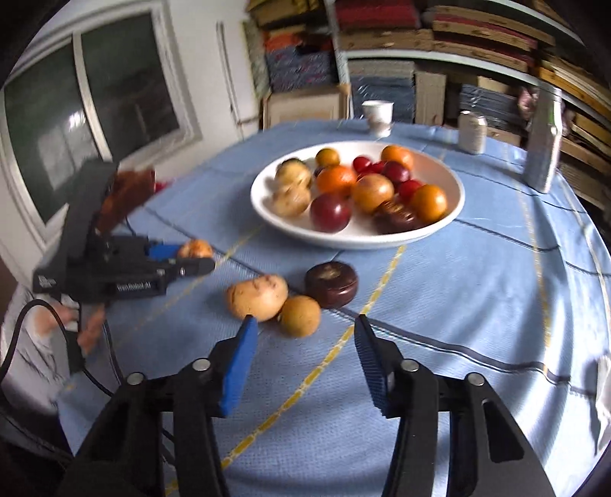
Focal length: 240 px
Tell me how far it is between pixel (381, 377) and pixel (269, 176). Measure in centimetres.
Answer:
Roughly 29.6 cm in a straight line.
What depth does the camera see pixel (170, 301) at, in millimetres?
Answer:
Close to 211 mm.
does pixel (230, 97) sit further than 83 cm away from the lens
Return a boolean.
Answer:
true
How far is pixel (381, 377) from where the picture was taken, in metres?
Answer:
0.073 m.
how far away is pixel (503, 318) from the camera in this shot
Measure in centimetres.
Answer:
13.7 cm from the camera.
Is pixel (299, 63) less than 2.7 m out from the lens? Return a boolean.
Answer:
true
